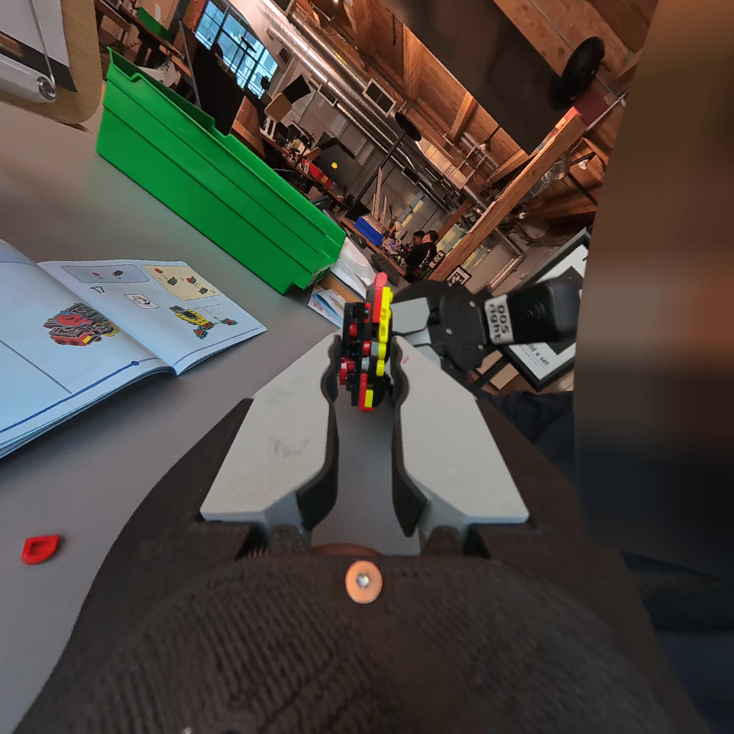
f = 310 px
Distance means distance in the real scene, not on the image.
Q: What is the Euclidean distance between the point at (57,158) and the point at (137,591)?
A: about 42.4 cm
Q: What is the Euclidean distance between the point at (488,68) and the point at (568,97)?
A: about 84.6 cm
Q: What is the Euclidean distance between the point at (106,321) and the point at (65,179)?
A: about 22.7 cm
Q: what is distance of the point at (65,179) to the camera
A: about 27.9 cm
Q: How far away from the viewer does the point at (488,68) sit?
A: about 312.9 cm
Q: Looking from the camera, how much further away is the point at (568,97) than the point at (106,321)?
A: about 282.0 cm
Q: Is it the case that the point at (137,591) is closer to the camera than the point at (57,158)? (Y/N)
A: Y
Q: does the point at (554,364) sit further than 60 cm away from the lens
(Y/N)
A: Y
